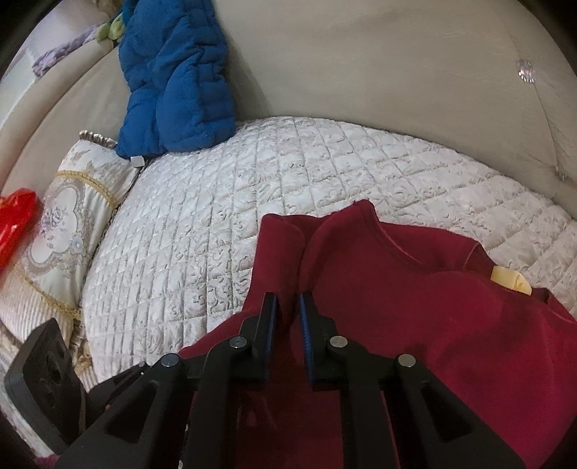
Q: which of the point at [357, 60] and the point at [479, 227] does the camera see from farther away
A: the point at [357, 60]
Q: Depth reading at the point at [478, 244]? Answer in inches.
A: approximately 4.7 in
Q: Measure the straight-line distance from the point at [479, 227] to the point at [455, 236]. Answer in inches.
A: approximately 1.8 in
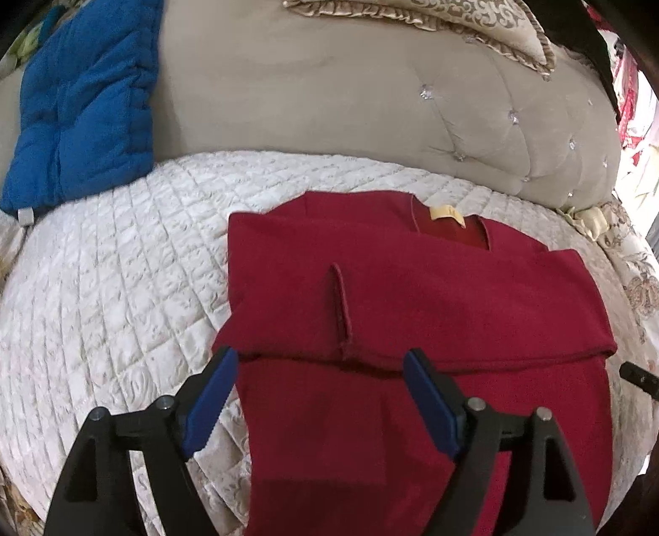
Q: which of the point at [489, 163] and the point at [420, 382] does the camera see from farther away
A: the point at [489, 163]
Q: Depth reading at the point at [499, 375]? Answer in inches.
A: approximately 6.2 in
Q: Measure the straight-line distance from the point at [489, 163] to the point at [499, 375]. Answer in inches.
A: approximately 14.2 in
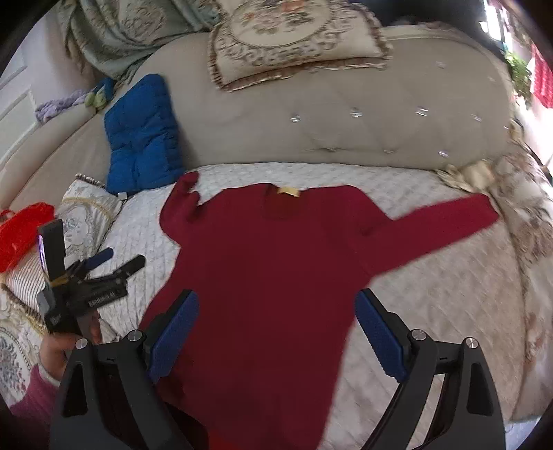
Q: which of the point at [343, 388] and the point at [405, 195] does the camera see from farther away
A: the point at [405, 195]
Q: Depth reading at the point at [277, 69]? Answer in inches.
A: approximately 16.7 in
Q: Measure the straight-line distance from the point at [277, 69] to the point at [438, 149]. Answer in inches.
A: approximately 17.6 in
